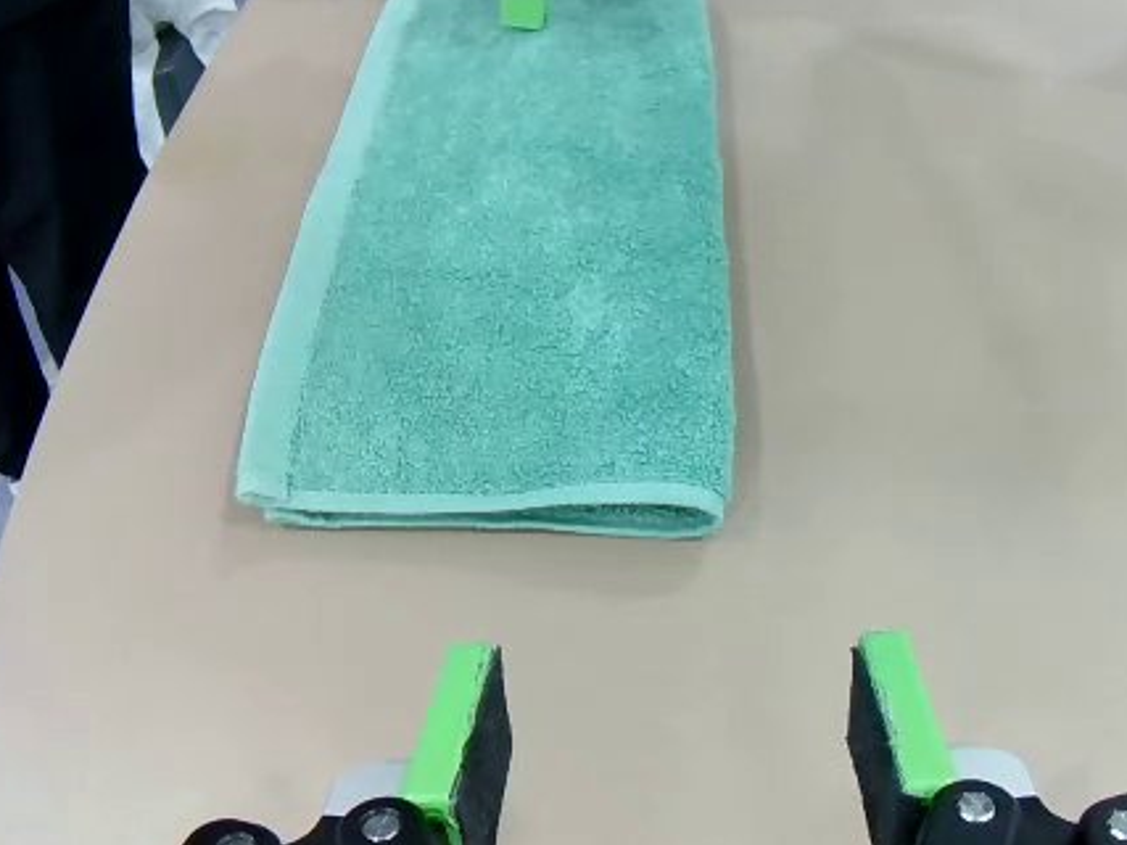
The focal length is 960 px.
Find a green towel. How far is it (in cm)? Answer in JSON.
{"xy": [497, 347], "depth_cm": 35.8}
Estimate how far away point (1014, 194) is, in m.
0.444
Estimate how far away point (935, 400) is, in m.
0.369
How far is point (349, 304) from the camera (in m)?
0.360
